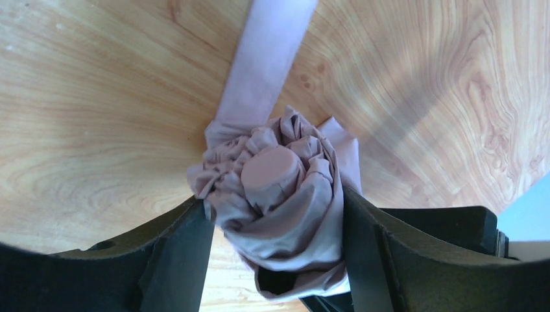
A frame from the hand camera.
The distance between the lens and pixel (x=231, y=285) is twenty-five centimetres.
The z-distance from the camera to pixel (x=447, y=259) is six centimetres.
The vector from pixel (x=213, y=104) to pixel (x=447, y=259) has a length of eleven centimetres.
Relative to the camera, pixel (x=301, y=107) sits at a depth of sixteen centimetres.
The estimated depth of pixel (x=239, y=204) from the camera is twelve centimetres.
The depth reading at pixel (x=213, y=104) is thirteen centimetres.
